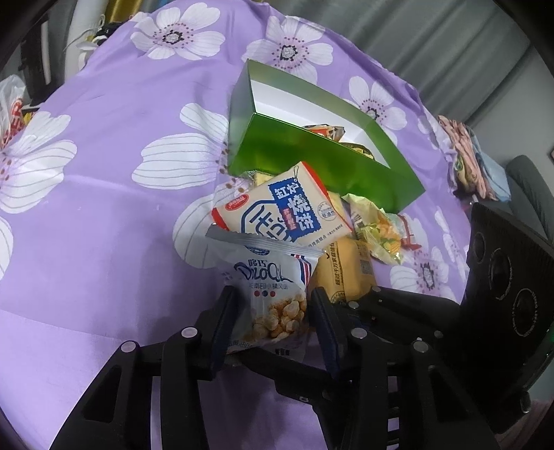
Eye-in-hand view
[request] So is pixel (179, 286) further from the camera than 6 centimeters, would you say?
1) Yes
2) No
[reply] 1
